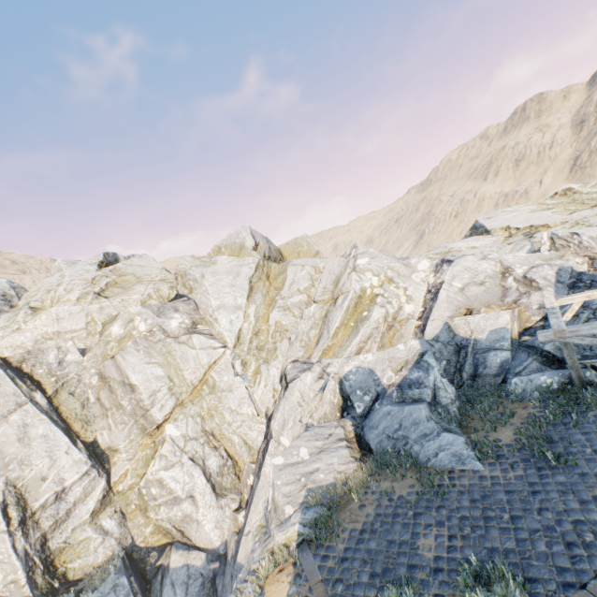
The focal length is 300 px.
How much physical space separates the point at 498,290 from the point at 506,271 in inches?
42.4

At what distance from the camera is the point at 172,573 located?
14513 mm

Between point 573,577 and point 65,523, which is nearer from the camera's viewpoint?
point 573,577

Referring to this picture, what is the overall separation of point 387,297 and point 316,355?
188 inches

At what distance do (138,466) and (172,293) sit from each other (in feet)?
38.1

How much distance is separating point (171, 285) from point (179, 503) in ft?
46.8

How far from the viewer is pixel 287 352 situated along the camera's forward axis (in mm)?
18185

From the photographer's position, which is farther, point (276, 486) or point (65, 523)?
point (65, 523)

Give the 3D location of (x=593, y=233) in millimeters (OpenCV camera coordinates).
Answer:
(13525, -2969, 13722)

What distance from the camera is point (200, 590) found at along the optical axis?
45.0 feet

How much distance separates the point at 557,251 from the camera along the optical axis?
14815 millimetres

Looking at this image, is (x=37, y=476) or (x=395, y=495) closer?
(x=395, y=495)

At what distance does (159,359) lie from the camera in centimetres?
1856

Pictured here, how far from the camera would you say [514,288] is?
13844 millimetres

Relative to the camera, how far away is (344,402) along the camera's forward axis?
13.0 m

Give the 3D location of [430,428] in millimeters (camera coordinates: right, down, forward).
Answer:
(4169, 4089, 9427)

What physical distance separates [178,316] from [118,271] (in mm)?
9427

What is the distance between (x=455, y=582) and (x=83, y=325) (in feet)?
77.0

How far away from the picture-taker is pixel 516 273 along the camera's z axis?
14025 mm

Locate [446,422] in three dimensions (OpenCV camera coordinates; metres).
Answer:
(4.81, 4.03, 9.71)

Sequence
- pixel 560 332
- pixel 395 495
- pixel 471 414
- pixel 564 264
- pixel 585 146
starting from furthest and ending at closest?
pixel 585 146
pixel 564 264
pixel 471 414
pixel 395 495
pixel 560 332

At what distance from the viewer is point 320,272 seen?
2194cm

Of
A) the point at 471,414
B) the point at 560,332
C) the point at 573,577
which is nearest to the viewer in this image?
the point at 573,577
